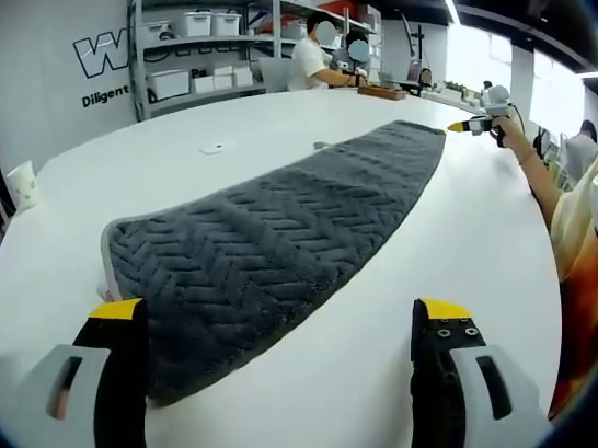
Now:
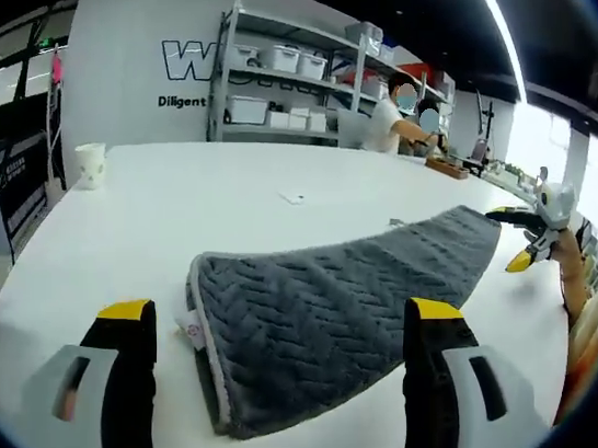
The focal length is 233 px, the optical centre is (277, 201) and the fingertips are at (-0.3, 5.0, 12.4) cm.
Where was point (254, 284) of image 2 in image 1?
[164, 237]
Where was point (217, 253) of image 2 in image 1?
[128, 218]
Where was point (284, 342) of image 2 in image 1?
[193, 287]
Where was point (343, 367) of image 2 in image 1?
[258, 303]
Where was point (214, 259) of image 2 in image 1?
[125, 224]
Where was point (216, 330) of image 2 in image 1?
[127, 289]
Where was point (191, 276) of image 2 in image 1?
[102, 246]
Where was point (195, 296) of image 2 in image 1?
[107, 263]
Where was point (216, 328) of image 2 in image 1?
[127, 287]
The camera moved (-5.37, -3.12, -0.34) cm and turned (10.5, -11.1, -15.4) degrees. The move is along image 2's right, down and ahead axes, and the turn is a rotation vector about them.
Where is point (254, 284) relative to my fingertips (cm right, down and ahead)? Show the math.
Same point in image 1: (164, 237)
Lens distortion: too large to triangulate
Depth by eye ≈ 20.9 cm
Right of the camera ≈ -2.1 cm
Down from the camera ≈ 7.8 cm
From the fingertips = (right, down, depth) − fingertips = (-2.1, 7.8, 20.9) − (-0.3, 5.0, 12.4) = (-1.8, 2.8, 8.5) cm
Between the fingers? no
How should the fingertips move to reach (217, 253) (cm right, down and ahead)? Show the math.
Same point in image 1: (128, 218)
Lens distortion: too large to triangulate
Depth by eye ≈ 22.0 cm
Right of the camera ≈ -5.9 cm
Down from the camera ≈ 5.1 cm
From the fingertips = (right, down, depth) − fingertips = (-5.9, 5.1, 22.0) − (-0.3, 5.0, 12.4) = (-5.6, 0.1, 9.6) cm
Between the fingers? no
